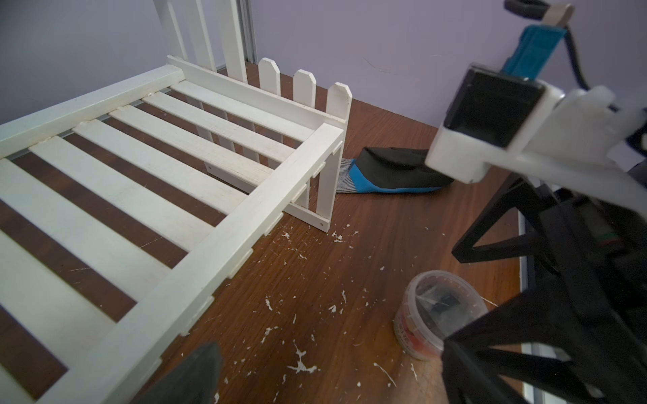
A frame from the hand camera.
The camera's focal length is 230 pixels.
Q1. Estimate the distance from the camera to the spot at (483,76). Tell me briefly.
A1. Approximately 0.098 meters.

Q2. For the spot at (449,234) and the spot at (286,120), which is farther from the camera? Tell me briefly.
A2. It's the spot at (449,234).

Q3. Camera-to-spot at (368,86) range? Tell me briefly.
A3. About 0.558 meters.

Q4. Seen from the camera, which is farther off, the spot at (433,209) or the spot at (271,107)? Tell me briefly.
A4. the spot at (433,209)

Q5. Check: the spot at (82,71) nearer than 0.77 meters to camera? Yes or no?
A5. yes

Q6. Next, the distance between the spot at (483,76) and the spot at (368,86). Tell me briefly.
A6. Around 0.526 meters, point to point.

